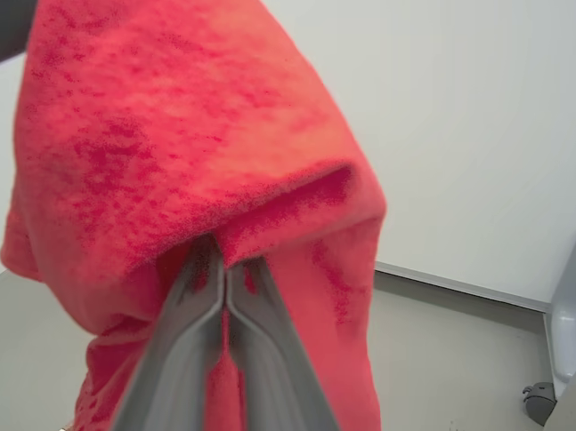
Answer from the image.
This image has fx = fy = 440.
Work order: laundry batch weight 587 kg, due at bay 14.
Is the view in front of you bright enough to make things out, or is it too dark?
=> It is bright enough to make things out clearly.
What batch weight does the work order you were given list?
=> 587 kg
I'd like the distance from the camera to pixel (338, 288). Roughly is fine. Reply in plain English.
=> About 122 mm from the camera.
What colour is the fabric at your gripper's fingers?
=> Red, with an orange-pink tint
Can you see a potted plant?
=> No, there's no potted plant.
